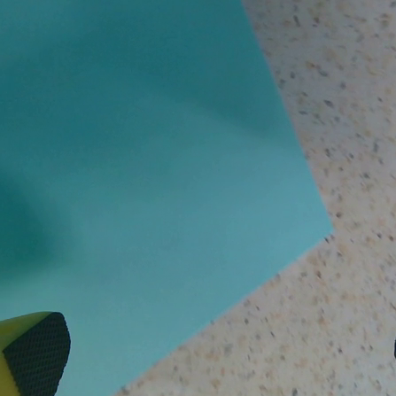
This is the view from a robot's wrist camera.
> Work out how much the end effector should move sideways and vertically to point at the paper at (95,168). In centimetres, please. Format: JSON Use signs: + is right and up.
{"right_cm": -4.5, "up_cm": 3.2}
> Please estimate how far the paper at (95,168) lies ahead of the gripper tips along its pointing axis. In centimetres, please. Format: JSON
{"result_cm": 3.6}
